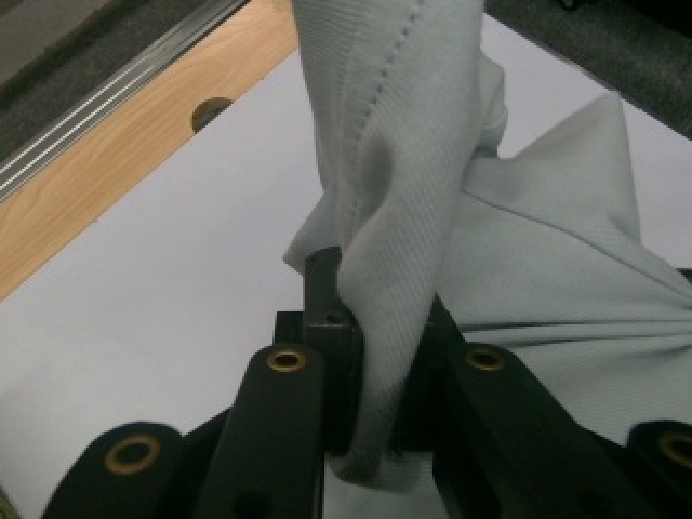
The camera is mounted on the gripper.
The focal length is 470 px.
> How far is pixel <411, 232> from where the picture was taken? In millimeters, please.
80
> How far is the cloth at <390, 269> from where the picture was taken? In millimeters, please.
82
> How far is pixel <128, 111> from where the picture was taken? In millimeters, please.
444
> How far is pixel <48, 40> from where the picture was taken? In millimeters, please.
1200
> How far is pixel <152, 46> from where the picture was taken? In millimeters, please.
1225
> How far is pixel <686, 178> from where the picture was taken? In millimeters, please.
402
